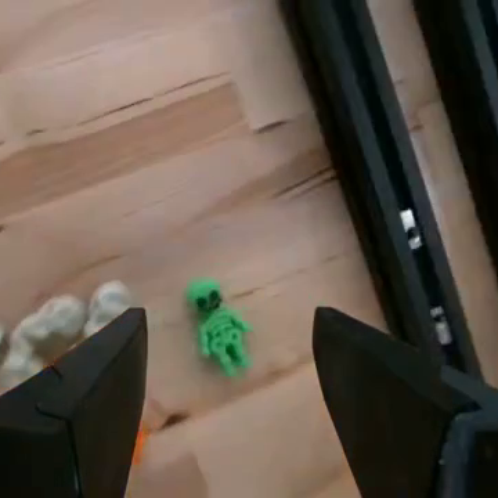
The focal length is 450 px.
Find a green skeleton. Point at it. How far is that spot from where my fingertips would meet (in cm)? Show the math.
Where the fingertips would meet: at (238, 324), depth ~ 10.9 cm
Green skeleton: at (219, 328), depth ~ 15.0 cm
Forward = object depth - fingertip depth = 15.0 - 10.9 = 4.1 cm
Right of the fingertips ~ -0.3 cm
Down from the fingertips ~ 0.8 cm
Distance = sqrt(forward**2 + right**2 + down**2) = sqrt(4.1**2 + (-0.3)**2 + 0.8**2) = 4.2 cm
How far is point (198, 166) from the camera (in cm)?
15.2
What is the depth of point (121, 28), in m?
0.146
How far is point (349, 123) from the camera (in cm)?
15.2
